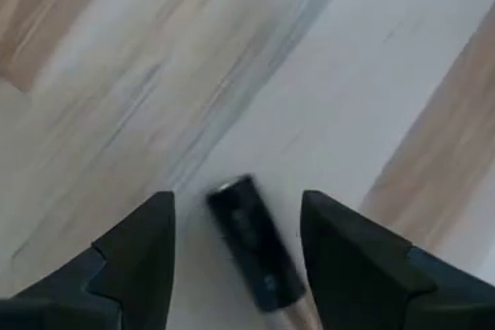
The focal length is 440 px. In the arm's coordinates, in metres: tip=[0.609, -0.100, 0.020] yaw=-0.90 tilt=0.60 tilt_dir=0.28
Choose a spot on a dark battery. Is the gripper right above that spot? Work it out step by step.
Dark battery: at (256, 245)
Where the gripper would land: (233, 211)
Error right in the image ≈ 0.006 m
Error up in the image ≈ -0.009 m
Image right, in the arm's axes = (cos(yaw), sin(yaw)) = (cos(-0.90), sin(-0.90)) = (0.622, -0.783)
Image up, in the arm's axes = (-sin(yaw), cos(yaw)) = (0.783, 0.622)
Move = error right × image right + error up × image up = 0.006 × (0.622, -0.783) + (-0.009) × (0.783, 0.622) = (-0.003, -0.010) m
Target = tip + move = (0.609, -0.100) + (-0.003, -0.010) = (0.606, -0.110) m
Distance to move = √((-0.003)² + (-0.010)²) = 0.010 m
Lined up (within 0.02 m)? 0.010 < 0.02, so yes
